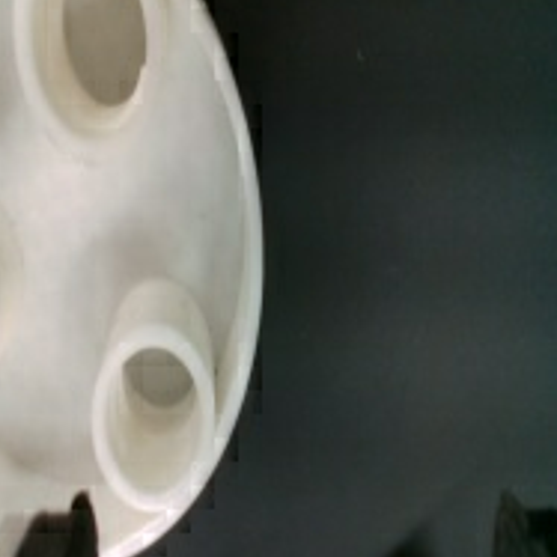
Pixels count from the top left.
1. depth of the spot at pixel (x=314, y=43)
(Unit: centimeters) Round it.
14
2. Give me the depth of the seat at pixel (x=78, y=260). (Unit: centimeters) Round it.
15
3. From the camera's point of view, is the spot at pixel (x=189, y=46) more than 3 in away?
yep
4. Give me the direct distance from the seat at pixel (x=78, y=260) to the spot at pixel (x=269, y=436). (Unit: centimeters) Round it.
7
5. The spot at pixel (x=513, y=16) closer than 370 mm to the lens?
yep
